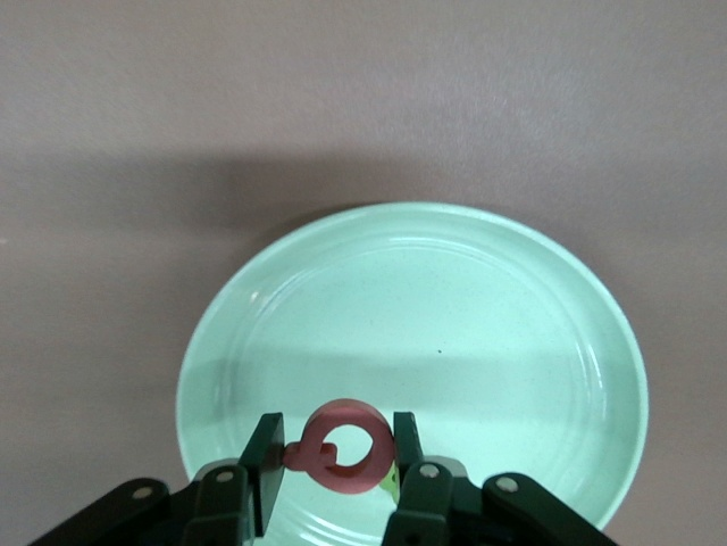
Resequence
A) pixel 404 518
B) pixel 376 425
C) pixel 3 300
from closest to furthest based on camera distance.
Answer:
pixel 404 518 < pixel 376 425 < pixel 3 300

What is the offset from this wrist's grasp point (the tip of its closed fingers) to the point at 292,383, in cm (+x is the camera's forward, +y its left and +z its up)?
(3.8, 2.3, 1.0)

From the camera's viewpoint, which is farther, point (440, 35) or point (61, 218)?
point (61, 218)

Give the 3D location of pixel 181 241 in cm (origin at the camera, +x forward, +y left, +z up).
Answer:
(19.0, 8.0, 1.4)

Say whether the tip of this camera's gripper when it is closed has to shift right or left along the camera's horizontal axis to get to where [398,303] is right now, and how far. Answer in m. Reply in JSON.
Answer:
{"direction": "right", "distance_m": 0.025}

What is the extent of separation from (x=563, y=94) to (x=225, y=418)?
19.9 cm

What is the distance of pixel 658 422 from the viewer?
20.8cm

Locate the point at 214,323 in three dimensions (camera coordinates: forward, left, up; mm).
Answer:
(176, 61, -20)

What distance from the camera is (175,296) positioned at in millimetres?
196

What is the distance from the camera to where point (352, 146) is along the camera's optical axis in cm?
17.8

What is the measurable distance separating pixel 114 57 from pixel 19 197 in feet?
0.240

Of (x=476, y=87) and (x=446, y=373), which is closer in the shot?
(x=476, y=87)

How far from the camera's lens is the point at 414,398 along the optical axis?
203mm

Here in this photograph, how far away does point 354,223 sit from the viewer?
6.55 inches

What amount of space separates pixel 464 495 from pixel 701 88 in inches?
6.98

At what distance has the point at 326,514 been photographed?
0.218m

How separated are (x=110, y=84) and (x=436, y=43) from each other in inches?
5.12

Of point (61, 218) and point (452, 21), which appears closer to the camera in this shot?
point (452, 21)

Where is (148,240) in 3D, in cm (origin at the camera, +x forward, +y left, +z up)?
(19.0, 9.4, 1.5)

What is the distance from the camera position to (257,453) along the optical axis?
12.9cm

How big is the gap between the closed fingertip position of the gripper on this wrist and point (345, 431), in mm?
46

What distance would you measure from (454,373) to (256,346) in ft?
0.296

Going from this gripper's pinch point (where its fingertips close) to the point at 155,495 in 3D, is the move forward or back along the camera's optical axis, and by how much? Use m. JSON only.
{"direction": "back", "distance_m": 0.058}

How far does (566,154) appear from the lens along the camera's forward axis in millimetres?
178

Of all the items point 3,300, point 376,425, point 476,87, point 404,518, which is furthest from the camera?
point 3,300

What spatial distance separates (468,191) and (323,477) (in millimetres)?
123

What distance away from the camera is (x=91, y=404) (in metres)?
0.211
